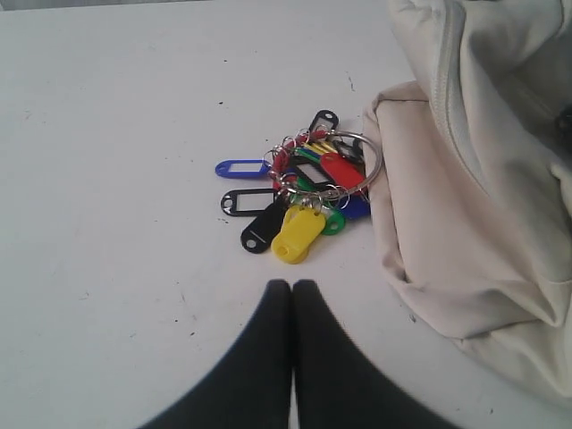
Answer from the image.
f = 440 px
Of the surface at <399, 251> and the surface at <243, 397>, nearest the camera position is the surface at <243, 397>.
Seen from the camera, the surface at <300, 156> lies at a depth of 34.8 centimeters.
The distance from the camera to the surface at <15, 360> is 24.2 centimeters.
